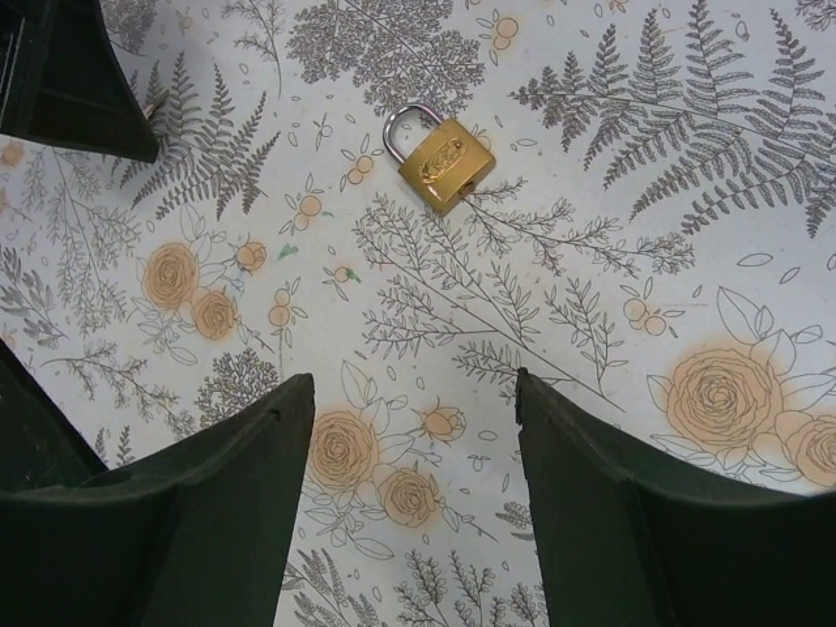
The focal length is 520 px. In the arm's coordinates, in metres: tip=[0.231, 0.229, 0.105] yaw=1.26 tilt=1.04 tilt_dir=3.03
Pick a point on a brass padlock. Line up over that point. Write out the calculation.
Brass padlock: at (448, 163)
Where the gripper would land: (481, 387)
Error right in the image ≈ -0.011 m
Error up in the image ≈ 0.102 m
Image right, in the arm's axes = (cos(yaw), sin(yaw)) = (cos(1.26), sin(1.26)) = (0.306, 0.952)
Image up, in the arm's axes = (-sin(yaw), cos(yaw)) = (-0.952, 0.306)
Move = error right * image right + error up * image up = -0.011 * (0.306, 0.952) + 0.102 * (-0.952, 0.306) = (-0.100, 0.021) m
New position = tip + move = (0.231, 0.229) + (-0.100, 0.021) = (0.131, 0.250) m
Length of the move = sqrt((-0.100)^2 + 0.021^2) = 0.102 m
Already lined up (within 0.02 m)? 0.102 >= 0.02, so no
